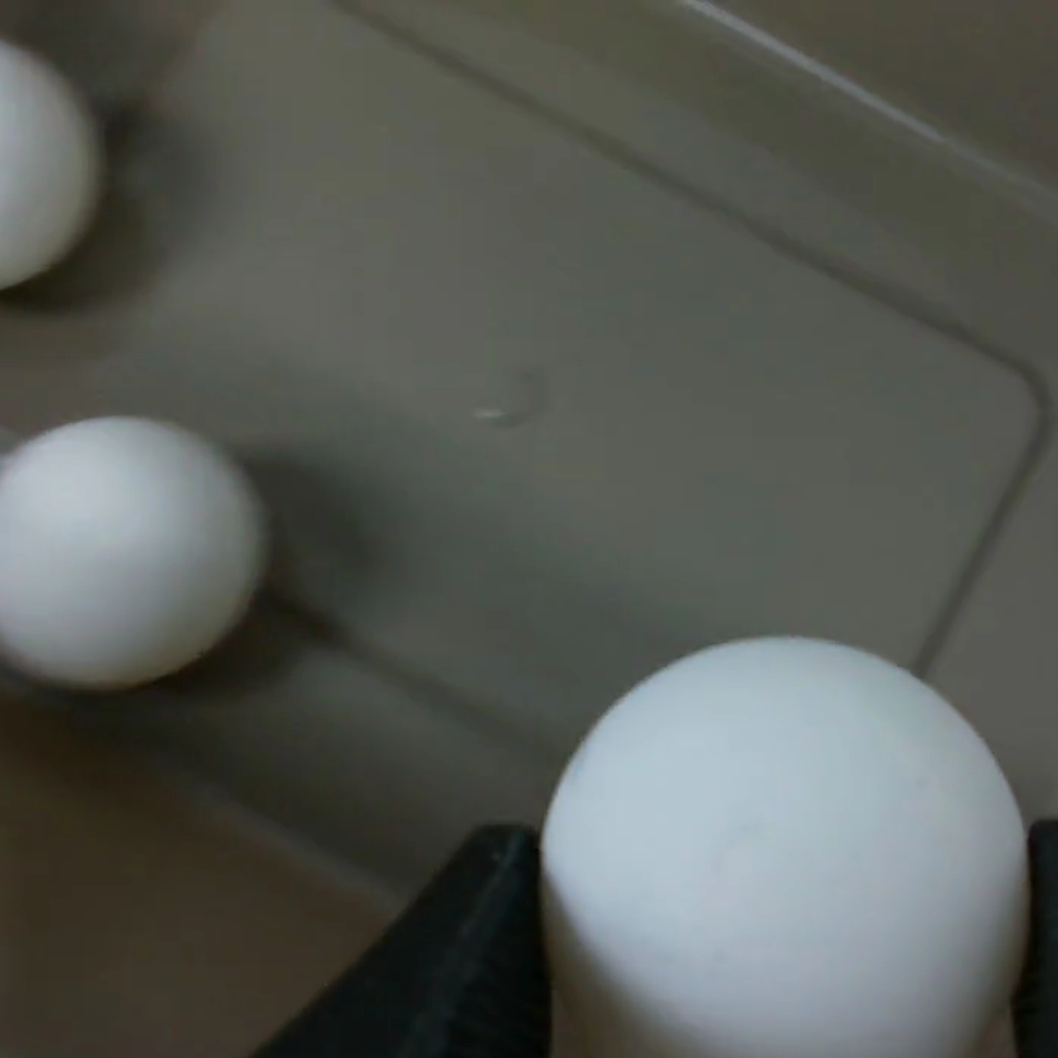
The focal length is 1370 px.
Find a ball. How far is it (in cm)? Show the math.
Pixel: (787, 831)
Edges: (544, 864), (1025, 864)
Size in the image = 1025 - 544 = 481 px
Physical size ≈ 3.7 cm
Depth = focal length · physical size / size in the image = 1370 · 3.7 / 481 = 10.5 cm
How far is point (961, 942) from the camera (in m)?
0.103
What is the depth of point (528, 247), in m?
0.245
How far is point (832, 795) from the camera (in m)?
0.102
